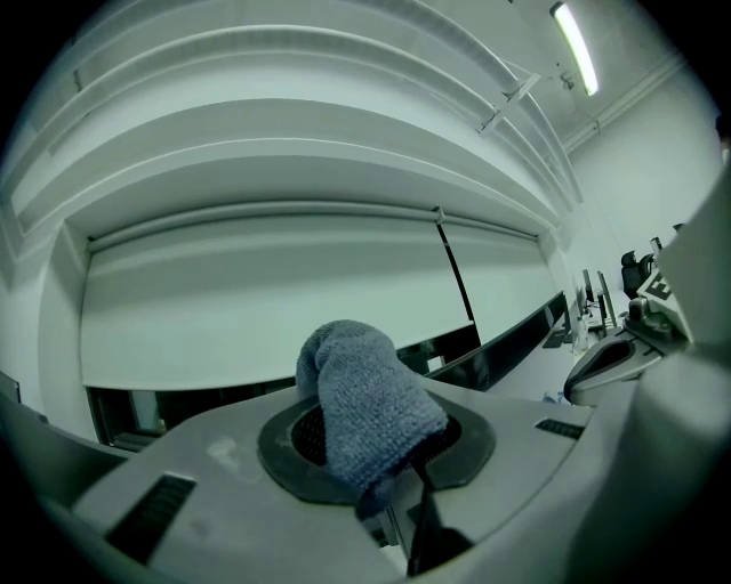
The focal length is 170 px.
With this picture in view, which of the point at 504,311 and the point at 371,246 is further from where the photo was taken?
the point at 504,311

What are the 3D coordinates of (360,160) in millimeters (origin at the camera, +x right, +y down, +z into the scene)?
(-22, -438, 495)

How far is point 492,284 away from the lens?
876 mm

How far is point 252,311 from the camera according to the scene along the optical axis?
456 mm

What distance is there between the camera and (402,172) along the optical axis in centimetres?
57.5

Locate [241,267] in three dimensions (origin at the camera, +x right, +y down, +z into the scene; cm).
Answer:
(-39.8, -7.6, 47.6)

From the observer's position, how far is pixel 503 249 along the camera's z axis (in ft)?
3.46

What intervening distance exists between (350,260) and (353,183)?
11.66 inches

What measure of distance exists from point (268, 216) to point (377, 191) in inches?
17.02

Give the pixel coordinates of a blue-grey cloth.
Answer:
(368, 408)

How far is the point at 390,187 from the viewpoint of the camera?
0.64 metres

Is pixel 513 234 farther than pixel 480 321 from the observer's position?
Yes

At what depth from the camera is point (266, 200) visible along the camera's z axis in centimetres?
53.9

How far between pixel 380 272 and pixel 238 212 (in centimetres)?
56.4

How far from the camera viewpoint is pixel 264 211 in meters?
0.53

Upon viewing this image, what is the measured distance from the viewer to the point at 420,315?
2.120ft

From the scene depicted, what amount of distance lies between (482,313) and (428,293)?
0.35 meters

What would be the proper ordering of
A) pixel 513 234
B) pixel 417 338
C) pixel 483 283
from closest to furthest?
pixel 417 338 → pixel 483 283 → pixel 513 234
